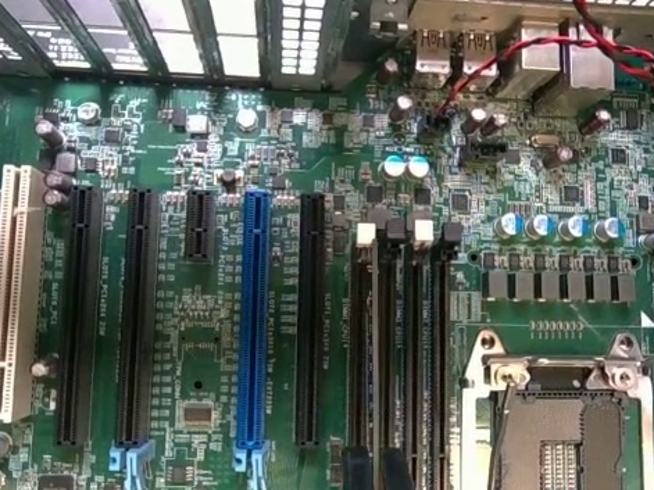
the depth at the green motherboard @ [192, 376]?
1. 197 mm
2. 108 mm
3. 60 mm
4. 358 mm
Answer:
1.
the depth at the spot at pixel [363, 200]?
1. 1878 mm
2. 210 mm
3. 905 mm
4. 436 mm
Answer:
2.
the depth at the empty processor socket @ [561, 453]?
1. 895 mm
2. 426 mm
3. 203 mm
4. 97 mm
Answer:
3.
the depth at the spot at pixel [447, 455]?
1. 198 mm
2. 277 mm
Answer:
1.
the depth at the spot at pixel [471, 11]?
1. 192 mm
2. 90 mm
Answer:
1.
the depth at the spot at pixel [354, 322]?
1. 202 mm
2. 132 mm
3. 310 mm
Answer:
1.
